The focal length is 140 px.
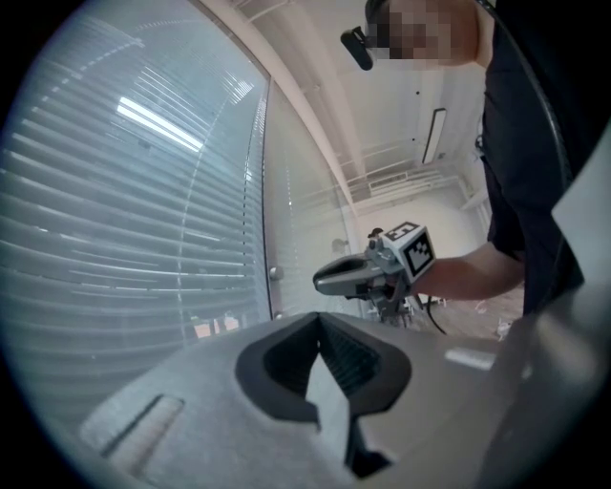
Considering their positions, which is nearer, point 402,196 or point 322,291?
point 322,291

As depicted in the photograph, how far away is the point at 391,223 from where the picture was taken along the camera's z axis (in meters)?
2.97

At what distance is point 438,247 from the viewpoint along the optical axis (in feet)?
7.83

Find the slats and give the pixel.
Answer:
[143,210]

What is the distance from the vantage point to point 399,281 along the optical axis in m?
0.19

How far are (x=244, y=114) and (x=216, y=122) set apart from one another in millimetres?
156

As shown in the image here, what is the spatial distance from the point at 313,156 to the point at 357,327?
45.66 inches

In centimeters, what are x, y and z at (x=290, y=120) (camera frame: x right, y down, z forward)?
(-11.7, -74.0, 73.2)

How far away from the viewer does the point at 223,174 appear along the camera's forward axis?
0.26 meters

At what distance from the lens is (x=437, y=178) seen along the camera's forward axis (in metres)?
2.31

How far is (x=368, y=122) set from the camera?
5.875ft

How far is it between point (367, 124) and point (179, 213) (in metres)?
2.69

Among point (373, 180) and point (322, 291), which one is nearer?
point (322, 291)

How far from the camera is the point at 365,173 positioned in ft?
9.42

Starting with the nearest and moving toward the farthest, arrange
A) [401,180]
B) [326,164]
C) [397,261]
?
[397,261] < [326,164] < [401,180]

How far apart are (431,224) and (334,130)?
2.70 metres

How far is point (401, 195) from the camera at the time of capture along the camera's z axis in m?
2.74

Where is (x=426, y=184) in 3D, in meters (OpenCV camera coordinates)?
(2.431, -1.178, 2.423)
